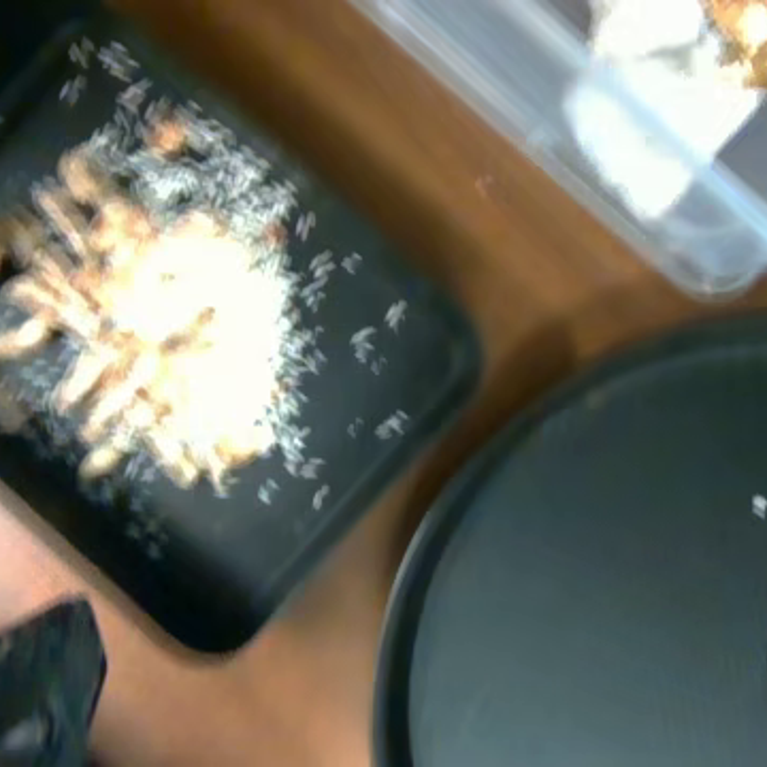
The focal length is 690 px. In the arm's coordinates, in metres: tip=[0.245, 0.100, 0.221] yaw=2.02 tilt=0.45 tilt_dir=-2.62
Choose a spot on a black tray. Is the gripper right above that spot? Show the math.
Black tray: pixel (207, 555)
Spot straight below the gripper: (457, 454)
Offset right in the image ≈ -0.115 m
Offset up in the image ≈ -0.048 m
Image right, in the arm's axes = (cos(yaw), sin(yaw)) = (cos(2.02), sin(2.02)) = (-0.434, 0.901)
Image up, in the arm's axes = (-sin(yaw), cos(yaw)) = (-0.901, -0.434)
Move = offset right × image right + offset up × image up = -0.115 × (-0.434, 0.901) + (-0.048) × (-0.901, -0.434) = (0.093, -0.083) m
Target = tip + move = (0.245, 0.100) + (0.093, -0.083) = (0.338, 0.017) m
Length of the move = √(0.093² + (-0.083)²) = 0.125 m
Lined up (within 0.02 m)? 0.125 ≥ 0.02, so no
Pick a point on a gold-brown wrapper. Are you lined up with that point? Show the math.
Gold-brown wrapper: pixel (755, 52)
Spot straight below the gripper: (457, 454)
Offset right in the image ≈ 0.122 m
Offset up in the image ≈ 0.171 m
Image right, in the arm's axes = (cos(yaw), sin(yaw)) = (cos(2.02), sin(2.02)) = (-0.434, 0.901)
Image up, in the arm's axes = (-sin(yaw), cos(yaw)) = (-0.901, -0.434)
Move = offset right × image right + offset up × image up = 0.122 × (-0.434, 0.901) + 0.171 × (-0.901, -0.434) = (-0.207, 0.036) m
Target = tip + move = (0.245, 0.100) + (-0.207, 0.036) = (0.038, 0.136) m
Length of the move = √((-0.207)² + 0.036²) = 0.210 m
Lined up (within 0.02 m)? 0.210 ≥ 0.02, so no
